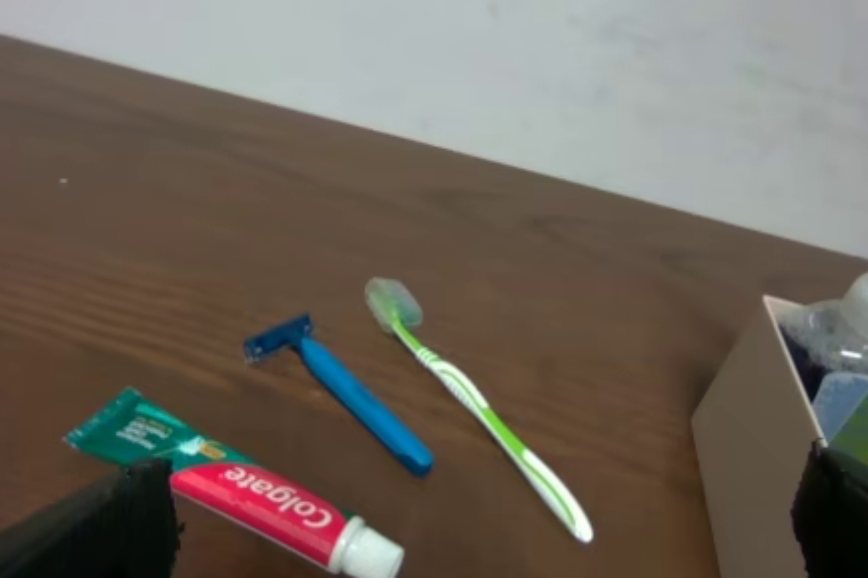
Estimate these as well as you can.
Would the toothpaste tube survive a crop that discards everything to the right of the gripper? Yes.
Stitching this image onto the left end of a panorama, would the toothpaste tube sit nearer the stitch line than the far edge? No.
